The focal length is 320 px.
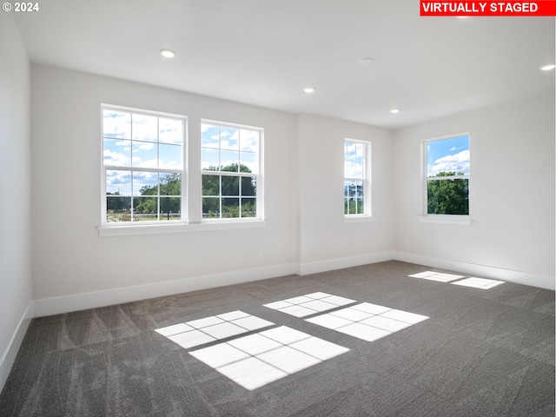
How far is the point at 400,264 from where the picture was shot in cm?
639

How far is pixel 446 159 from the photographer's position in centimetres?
598

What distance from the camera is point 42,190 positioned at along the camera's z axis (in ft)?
11.7

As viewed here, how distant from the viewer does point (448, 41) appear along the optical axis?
3025 millimetres

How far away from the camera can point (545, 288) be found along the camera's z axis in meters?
4.62

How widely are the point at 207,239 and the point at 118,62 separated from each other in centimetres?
245

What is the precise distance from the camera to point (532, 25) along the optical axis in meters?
2.73

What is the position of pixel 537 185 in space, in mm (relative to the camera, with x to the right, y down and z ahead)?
(3809, -338, 4715)

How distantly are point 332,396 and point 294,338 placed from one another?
920mm

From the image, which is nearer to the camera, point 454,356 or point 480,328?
point 454,356

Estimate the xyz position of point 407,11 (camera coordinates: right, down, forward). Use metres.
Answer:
(1.03, -1.57, 2.56)

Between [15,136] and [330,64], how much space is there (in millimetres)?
3113

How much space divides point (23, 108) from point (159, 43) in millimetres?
1468

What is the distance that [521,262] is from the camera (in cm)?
490

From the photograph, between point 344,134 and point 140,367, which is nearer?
point 140,367

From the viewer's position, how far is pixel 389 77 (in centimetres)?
394

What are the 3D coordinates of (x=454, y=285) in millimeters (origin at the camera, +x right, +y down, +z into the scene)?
(2659, 1156, 4828)

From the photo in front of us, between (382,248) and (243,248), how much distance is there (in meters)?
3.25

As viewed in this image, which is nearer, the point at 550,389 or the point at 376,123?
the point at 550,389

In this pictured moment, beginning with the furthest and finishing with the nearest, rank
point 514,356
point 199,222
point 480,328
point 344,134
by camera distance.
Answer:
point 344,134 > point 199,222 > point 480,328 > point 514,356

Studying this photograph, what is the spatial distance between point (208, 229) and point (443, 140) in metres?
4.63

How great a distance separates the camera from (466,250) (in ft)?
18.4

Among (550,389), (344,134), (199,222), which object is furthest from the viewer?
(344,134)
